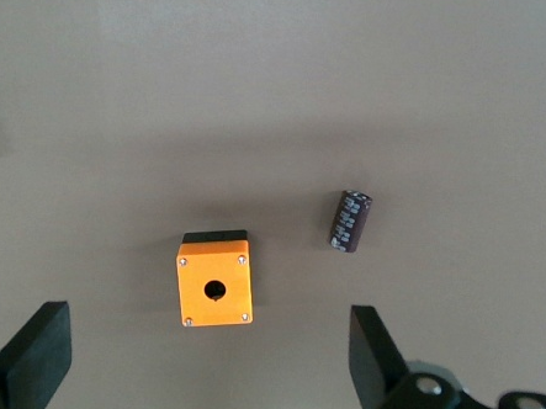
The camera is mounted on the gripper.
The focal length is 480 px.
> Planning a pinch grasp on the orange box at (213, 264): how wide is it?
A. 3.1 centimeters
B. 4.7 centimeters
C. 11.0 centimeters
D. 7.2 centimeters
D. 7.2 centimeters
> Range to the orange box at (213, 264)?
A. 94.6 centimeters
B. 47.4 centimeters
B. 47.4 centimeters
